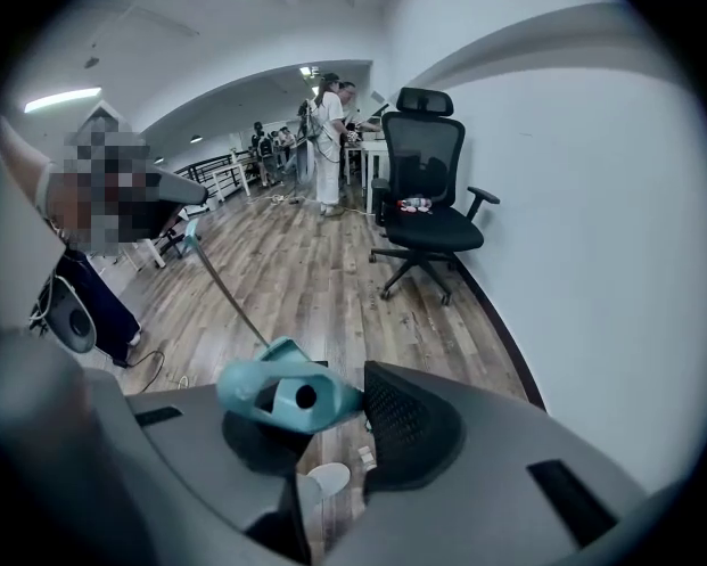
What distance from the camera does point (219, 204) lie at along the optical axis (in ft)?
9.646

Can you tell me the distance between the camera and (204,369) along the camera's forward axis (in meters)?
0.691

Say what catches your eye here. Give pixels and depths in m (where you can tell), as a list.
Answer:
- broom handle (285, 391)
- black office chair (430, 211): 0.964 m

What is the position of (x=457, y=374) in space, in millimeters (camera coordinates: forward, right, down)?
(702, 500, 440)

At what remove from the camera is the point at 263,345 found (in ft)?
2.714

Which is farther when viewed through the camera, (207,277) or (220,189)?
(220,189)

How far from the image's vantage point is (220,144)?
4110 mm

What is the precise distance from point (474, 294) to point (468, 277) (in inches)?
5.15

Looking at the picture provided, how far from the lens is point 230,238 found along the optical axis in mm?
1732

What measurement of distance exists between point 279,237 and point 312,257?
580 mm

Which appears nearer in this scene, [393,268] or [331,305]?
[331,305]

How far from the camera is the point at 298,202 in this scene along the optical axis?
247.8 cm

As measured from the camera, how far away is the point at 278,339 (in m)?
0.757

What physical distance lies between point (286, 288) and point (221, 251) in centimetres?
110.1

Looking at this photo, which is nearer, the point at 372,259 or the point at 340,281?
the point at 340,281

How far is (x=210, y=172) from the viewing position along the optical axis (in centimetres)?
254.7

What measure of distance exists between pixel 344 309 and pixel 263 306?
1.730 ft

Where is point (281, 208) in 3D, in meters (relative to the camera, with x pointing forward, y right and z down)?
(2.289, -1.056, -1.093)
